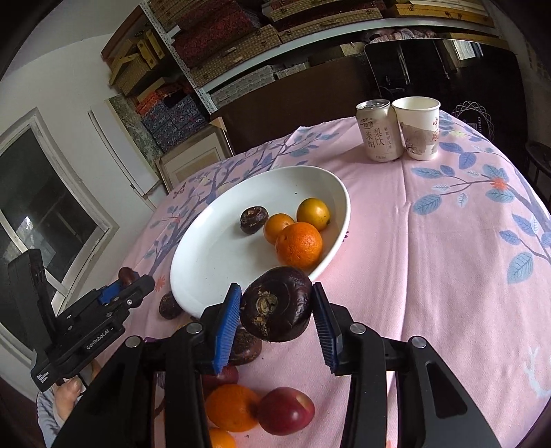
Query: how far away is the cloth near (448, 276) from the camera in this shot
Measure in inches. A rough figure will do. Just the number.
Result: 5
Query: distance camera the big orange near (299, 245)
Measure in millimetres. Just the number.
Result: 189
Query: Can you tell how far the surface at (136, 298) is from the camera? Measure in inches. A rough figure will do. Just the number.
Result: 6
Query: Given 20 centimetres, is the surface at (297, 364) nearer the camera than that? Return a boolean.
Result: True
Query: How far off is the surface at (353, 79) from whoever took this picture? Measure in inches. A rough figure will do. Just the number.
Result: 30
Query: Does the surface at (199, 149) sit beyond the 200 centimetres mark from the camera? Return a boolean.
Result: False
